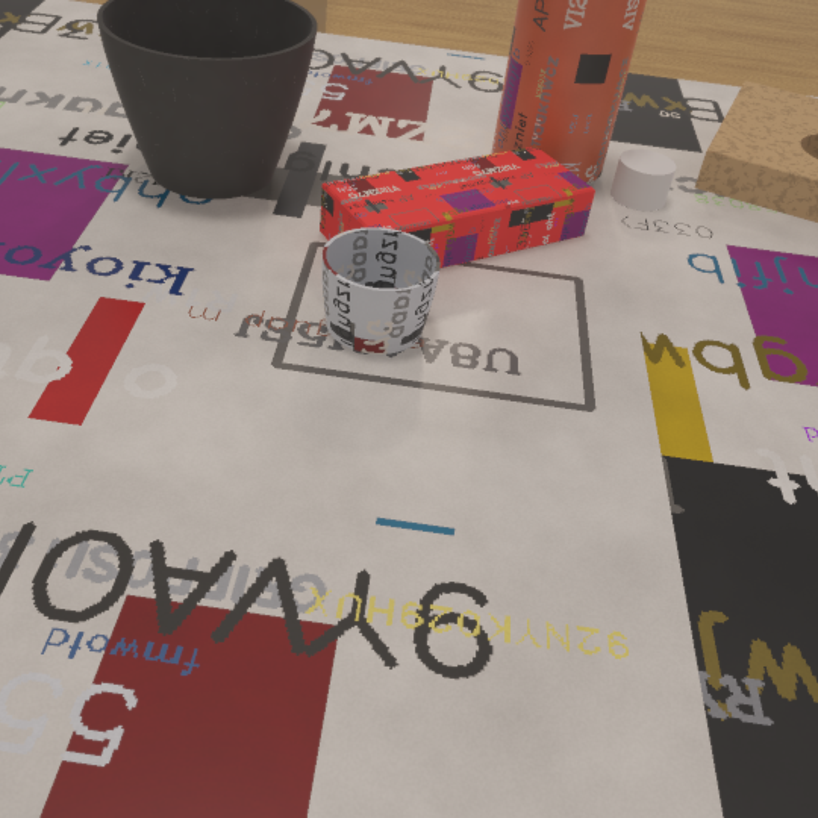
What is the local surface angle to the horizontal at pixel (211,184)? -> 72°
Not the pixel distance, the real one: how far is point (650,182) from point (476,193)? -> 3.6 inches
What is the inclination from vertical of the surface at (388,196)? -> 90°
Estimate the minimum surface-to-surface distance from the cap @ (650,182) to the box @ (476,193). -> 1.4 inches
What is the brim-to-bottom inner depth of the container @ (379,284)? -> 1.0 inches
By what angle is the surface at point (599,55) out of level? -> 90°
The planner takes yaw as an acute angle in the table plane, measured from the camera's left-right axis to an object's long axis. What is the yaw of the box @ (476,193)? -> 30°
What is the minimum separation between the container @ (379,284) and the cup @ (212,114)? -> 2.9 inches
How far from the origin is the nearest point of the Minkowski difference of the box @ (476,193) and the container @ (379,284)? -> 0.2 inches
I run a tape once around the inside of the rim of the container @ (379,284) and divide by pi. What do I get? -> 1.5 inches
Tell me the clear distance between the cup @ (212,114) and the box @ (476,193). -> 1.3 inches
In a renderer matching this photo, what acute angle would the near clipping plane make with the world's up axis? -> 40°
